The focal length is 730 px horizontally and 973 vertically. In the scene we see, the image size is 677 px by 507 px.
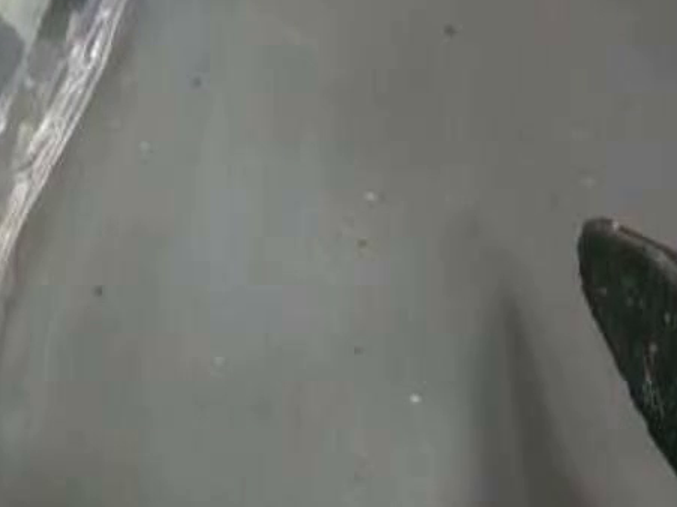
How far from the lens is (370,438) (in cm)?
13.5

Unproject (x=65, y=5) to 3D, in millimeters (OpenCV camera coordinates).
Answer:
(-71, -49, 180)

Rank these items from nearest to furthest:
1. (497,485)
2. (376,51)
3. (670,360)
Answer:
(670,360) → (497,485) → (376,51)

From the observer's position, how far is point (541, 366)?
0.145 metres

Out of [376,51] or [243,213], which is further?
[376,51]

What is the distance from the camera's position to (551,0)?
0.191 metres

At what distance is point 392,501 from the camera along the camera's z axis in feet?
0.427

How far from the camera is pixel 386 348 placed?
0.143m

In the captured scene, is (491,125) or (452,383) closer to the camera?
(452,383)

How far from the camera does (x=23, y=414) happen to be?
13.0 cm

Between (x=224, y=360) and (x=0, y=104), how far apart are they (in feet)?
0.248

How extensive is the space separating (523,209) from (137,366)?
83mm

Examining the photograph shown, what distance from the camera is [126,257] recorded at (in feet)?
0.482

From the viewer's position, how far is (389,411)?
0.451 ft

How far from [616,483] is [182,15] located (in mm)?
123

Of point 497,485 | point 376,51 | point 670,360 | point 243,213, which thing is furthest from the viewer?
point 376,51

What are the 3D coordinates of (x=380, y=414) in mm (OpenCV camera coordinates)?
(7, 22, 137)

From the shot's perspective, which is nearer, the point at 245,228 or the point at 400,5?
the point at 245,228

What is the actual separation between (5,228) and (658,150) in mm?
142

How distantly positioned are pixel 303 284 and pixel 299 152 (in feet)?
0.087

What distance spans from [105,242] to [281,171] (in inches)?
1.57

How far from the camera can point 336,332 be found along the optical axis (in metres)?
0.144

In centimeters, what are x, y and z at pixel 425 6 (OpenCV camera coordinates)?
(2.1, -4.7, 18.7)
